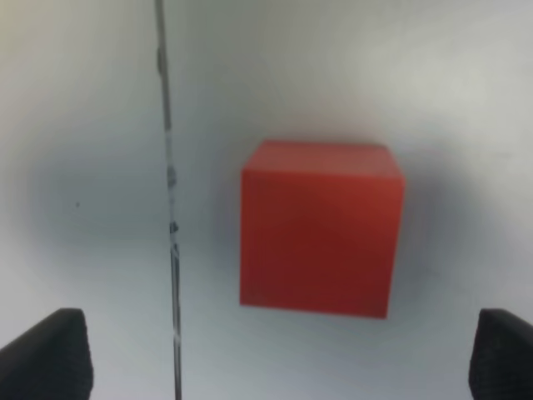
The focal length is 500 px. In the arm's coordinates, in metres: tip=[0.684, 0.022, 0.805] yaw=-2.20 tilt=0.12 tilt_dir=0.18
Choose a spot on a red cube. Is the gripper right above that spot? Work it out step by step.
Red cube: pixel (321, 229)
Going straight down, the gripper lands at: (287, 304)
Error right in the picture ≈ 0.008 m
Error up in the picture ≈ 0.021 m
Picture right, in the arm's axes = (cos(yaw), sin(yaw)) = (cos(-2.20), sin(-2.20)) = (-0.589, -0.808)
Picture up, in the arm's axes = (-sin(yaw), cos(yaw)) = (0.808, -0.589)
Move = error right × picture right + error up × picture up = 0.008 × (-0.589, -0.808) + 0.021 × (0.808, -0.589) = (0.012, -0.019) m
Target = tip + move = (0.684, 0.022) + (0.012, -0.019) = (0.696, 0.003) m
Length of the move = √(0.012² + (-0.019)²) = 0.022 m
Lined up (within 0.02 m)? 0.022 ≥ 0.02, so no
